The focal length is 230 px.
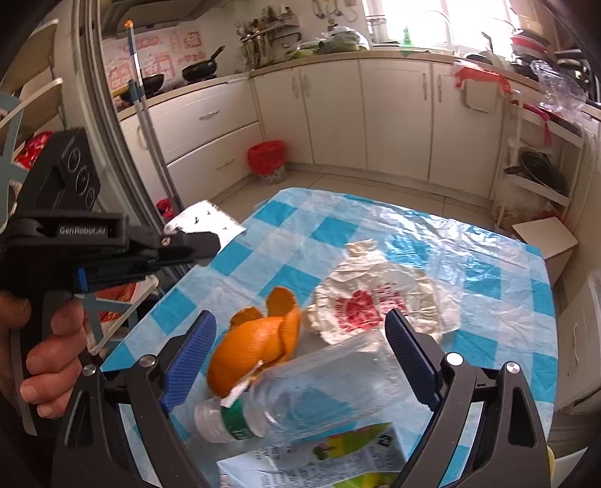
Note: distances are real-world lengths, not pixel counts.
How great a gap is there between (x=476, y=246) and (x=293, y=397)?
0.304 metres

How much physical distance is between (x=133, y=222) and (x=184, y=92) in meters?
0.853

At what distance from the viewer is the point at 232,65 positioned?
151.1 cm

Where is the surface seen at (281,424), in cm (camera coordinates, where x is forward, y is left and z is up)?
(12.0, 1.2, -11.3)

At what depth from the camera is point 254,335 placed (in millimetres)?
180

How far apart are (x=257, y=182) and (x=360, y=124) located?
79.5 cm

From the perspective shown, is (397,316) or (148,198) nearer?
(397,316)

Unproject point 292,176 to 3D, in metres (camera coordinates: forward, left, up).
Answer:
(1.527, 0.055, 0.521)

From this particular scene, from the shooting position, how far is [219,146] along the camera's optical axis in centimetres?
123.5

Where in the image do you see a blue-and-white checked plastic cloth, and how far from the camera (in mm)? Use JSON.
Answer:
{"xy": [432, 240], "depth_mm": 285}

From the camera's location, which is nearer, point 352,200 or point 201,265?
point 201,265

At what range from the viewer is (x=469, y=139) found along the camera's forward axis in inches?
30.93

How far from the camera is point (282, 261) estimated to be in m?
0.307

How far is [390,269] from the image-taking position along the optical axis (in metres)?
0.246

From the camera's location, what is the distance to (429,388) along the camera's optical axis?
0.203ft

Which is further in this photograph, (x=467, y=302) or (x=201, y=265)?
(x=467, y=302)

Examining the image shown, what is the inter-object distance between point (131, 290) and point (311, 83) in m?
1.310

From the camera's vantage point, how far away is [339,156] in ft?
4.329
